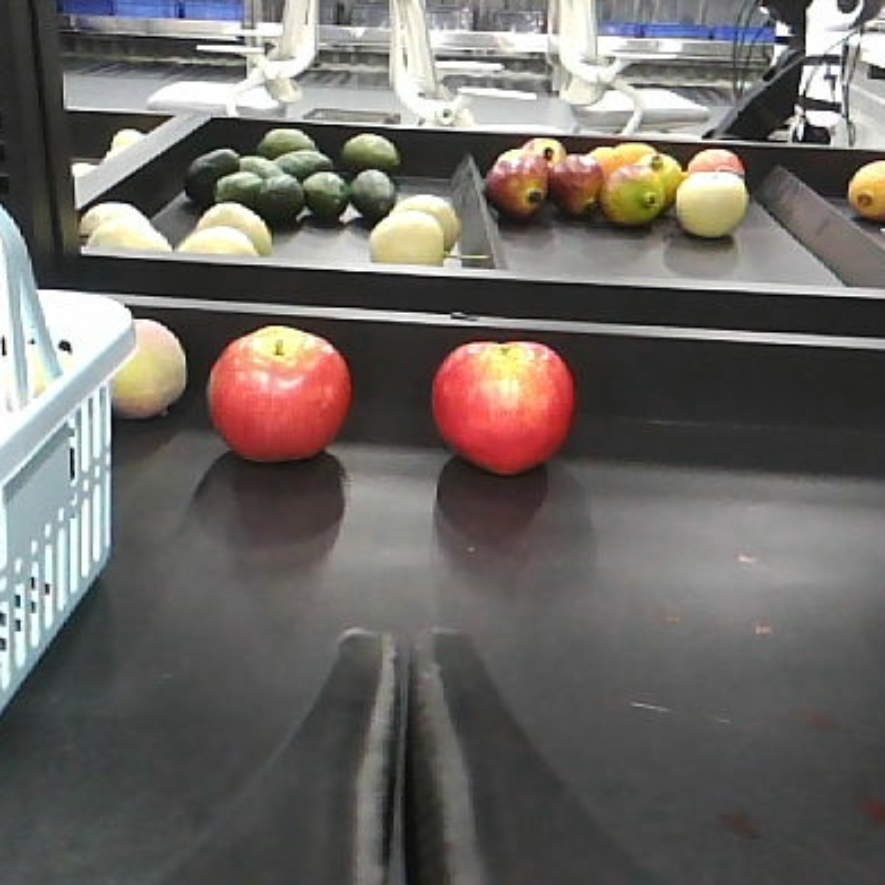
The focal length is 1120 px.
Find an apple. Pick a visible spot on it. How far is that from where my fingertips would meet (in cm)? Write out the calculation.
Where the fingertips would meet: pixel (401, 717), depth ≈ 12.0 cm
Apple: pixel (279, 385), depth ≈ 73.5 cm
Ahead = object depth - fingertip depth = 73.5 - 12.0 = 61.5 cm
Right of the fingertips ≈ -8.0 cm
Down from the fingertips ≈ -6.5 cm
Straight-line distance = sqrt(ahead^2 + right^2 + down^2) = sqrt(61.5^2 + (-8.0)^2 + (-6.5)^2) = 62.4 cm
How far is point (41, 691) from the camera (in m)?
0.542
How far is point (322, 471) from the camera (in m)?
0.771
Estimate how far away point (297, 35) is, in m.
3.590
